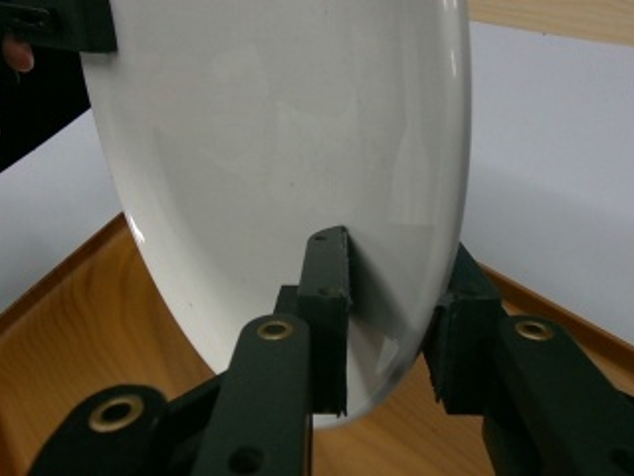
Between pixel [504, 447] and the tray at [74, 338], which is nearer the lens?
=> pixel [504, 447]
Check if pixel [512, 385] is closer to camera than the plate at [290, 129].
=> Yes.
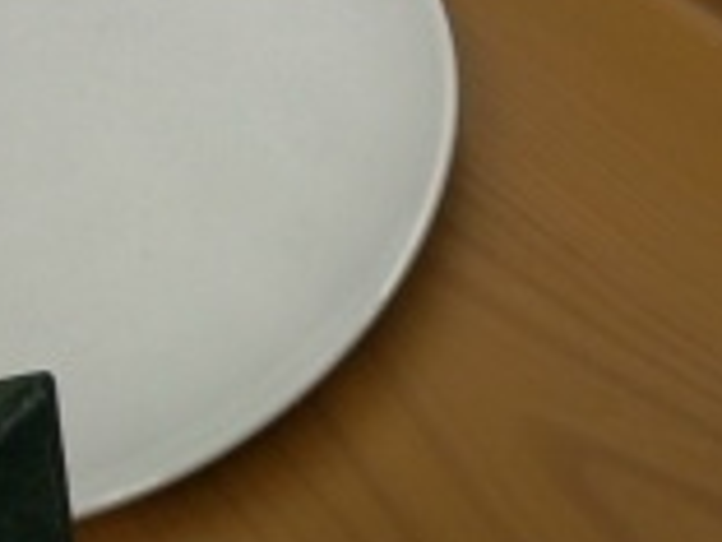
Between the plate at [43, 118] and the tray at [696, 326], which is nearer the lens?
=> tray
Check if pixel [525, 81] is closer to camera than pixel [446, 433].
=> No.
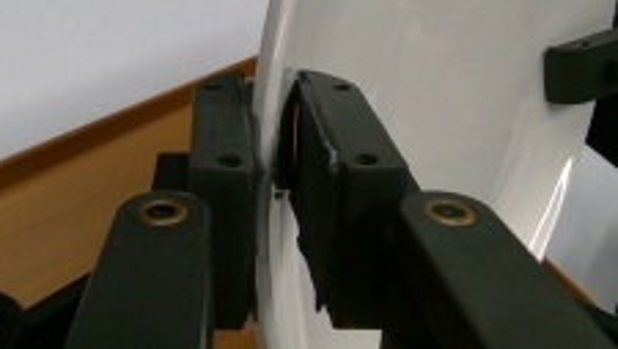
Between pixel [416, 336] and the plate at [421, 56], which is nearer the lens?
=> pixel [416, 336]
Check if pixel [547, 188] is closer to camera than pixel [421, 344].
=> No.
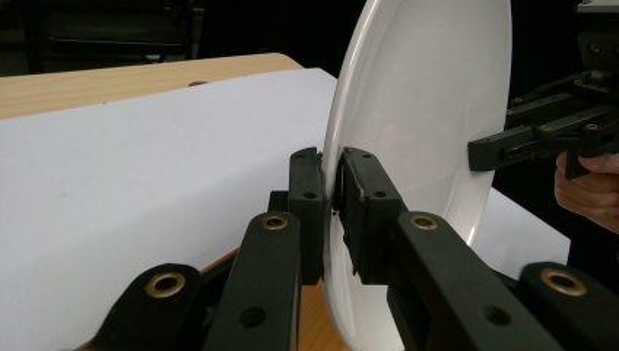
Between pixel [419, 54] and pixel [431, 223], which is nearer the lens?
=> pixel [431, 223]
Check if pixel [136, 103] is closer to camera than the plate at [429, 110].
=> No.
